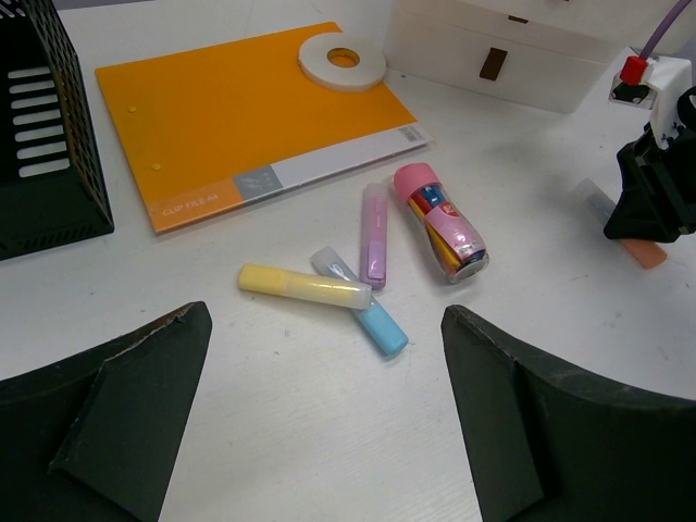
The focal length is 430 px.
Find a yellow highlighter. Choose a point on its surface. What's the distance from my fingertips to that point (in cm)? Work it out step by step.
Where the fingertips would meet: at (324, 313), depth ≈ 14.9 cm
Yellow highlighter: at (266, 280), depth ≈ 37.4 cm
Forward = object depth − fingertip depth = 37.4 − 14.9 = 22.5 cm
Right of the fingertips ≈ -5.8 cm
Down from the fingertips ≈ -0.4 cm
Straight-line distance = √(forward² + right² + down²) = √(22.5² + (-5.8)² + (-0.4)²) = 23.2 cm
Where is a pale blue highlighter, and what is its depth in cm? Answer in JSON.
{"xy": [385, 332], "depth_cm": 36.8}
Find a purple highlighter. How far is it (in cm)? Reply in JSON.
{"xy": [373, 255], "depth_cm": 40.4}
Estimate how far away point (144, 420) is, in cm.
10.2
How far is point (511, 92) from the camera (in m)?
0.544
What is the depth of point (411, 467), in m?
0.336
